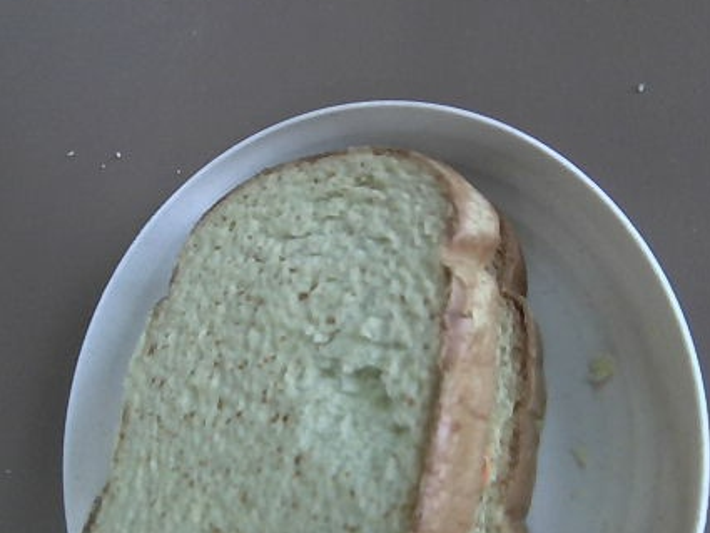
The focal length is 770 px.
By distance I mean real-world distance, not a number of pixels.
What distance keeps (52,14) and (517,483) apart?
11.95 inches

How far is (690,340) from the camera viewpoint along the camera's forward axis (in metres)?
0.209

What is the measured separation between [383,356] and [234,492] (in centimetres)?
4.8

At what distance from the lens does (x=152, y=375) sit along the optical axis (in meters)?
0.210

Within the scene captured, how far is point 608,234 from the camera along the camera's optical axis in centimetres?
21.4

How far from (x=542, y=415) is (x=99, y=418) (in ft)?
0.501

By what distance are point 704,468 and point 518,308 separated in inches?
2.36

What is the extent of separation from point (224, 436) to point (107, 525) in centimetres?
3.9

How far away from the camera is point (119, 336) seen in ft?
0.898

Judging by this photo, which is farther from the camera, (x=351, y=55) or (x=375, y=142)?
(x=351, y=55)

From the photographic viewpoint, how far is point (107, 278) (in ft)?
1.017

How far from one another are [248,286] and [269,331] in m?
0.017

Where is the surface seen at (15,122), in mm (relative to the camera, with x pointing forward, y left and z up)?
(357, 160, 68)

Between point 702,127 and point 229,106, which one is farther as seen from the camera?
point 229,106

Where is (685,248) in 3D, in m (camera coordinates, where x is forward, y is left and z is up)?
(0.217, -0.091, 0.005)

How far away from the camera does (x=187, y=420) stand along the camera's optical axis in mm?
198

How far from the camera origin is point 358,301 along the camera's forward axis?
19.2cm

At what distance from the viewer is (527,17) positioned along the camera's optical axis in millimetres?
255

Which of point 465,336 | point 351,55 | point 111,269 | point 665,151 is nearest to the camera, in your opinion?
point 465,336

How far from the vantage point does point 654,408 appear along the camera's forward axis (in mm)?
207

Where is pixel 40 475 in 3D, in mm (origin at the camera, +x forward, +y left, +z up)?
(302, 125, -83)

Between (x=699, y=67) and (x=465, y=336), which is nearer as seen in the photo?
(x=465, y=336)

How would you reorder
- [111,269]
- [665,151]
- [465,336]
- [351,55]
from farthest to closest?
[111,269]
[351,55]
[665,151]
[465,336]
